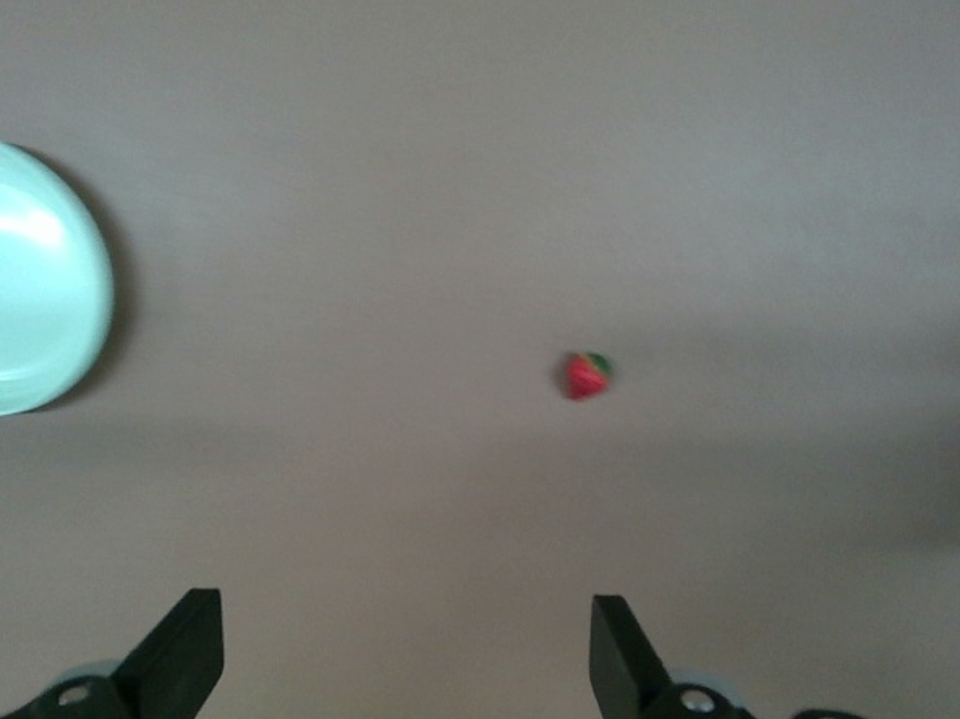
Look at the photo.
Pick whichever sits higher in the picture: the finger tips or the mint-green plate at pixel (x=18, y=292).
The mint-green plate at pixel (x=18, y=292).
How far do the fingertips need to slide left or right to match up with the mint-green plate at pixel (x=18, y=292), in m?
0.304 meters left.
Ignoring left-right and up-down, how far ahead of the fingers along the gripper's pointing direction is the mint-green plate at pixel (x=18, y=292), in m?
0.301 meters.
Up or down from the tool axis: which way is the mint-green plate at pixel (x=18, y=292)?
Up.
